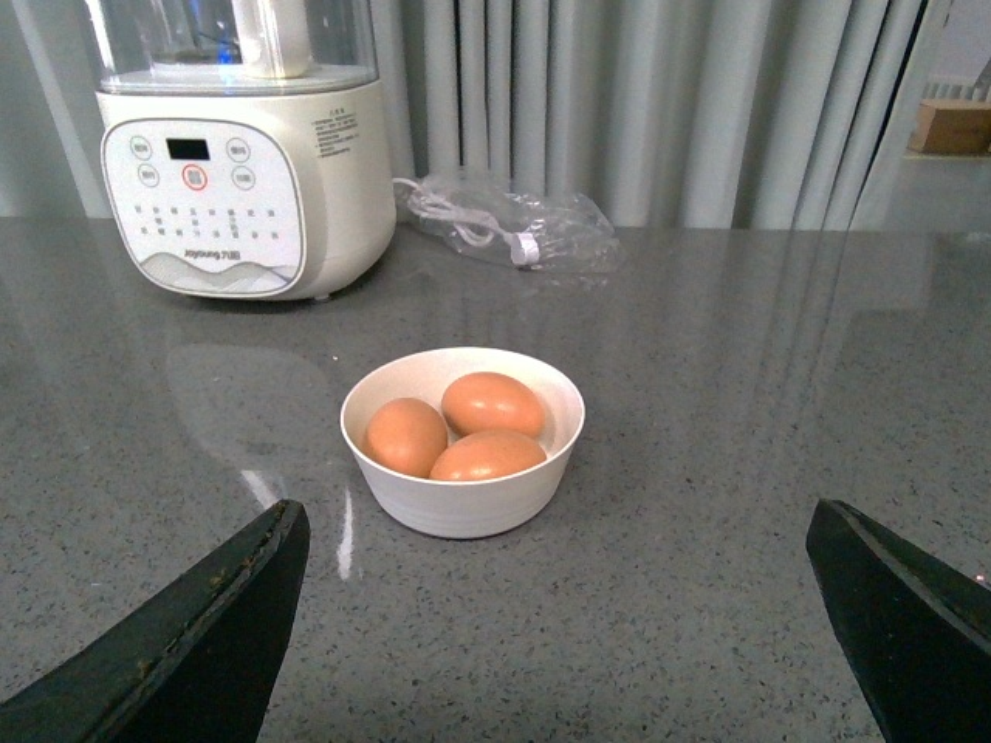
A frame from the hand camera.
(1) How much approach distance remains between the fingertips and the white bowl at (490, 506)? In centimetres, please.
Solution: The fingertips would draw level with the white bowl at (490, 506) after a forward move of 12.9 cm.
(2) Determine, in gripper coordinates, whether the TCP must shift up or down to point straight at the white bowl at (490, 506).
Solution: To aim directly at the white bowl at (490, 506), the end effector must shift, in its own frame, down.
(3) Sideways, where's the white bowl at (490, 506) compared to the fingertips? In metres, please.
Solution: The sideways correction needed to align the end effector with the white bowl at (490, 506) is 0.011 m left.
